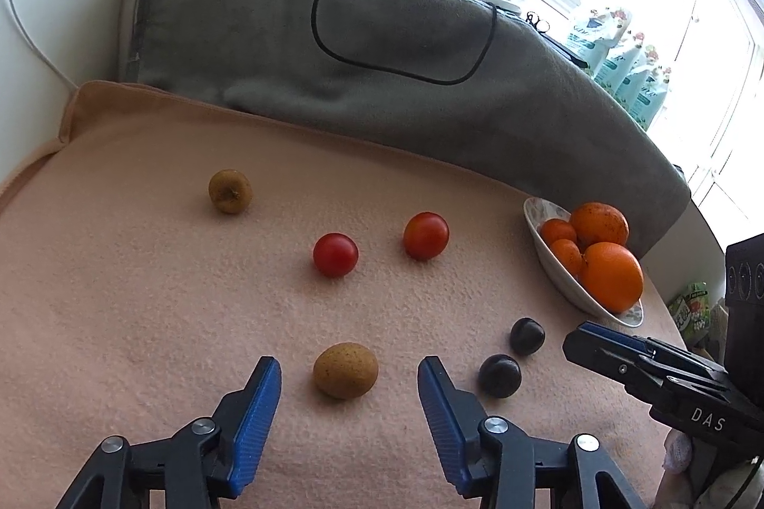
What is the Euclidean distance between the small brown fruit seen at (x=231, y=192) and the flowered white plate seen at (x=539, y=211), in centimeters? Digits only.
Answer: 30.4
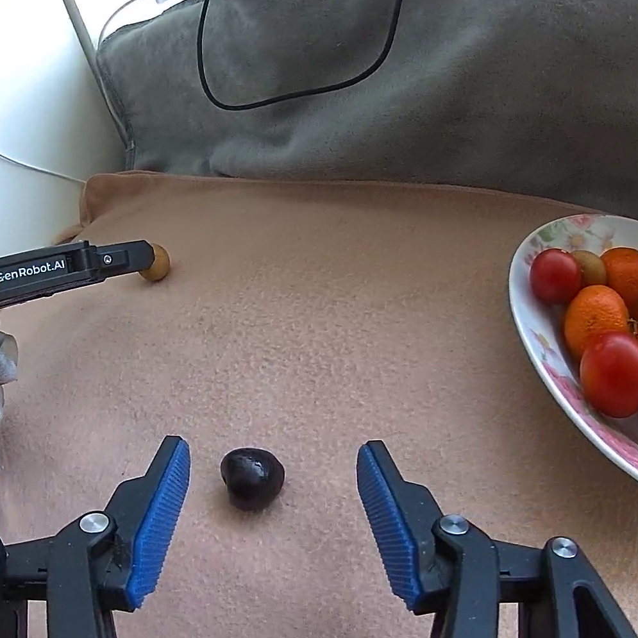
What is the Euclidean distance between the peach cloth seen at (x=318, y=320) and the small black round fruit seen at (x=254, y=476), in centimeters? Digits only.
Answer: 9.9
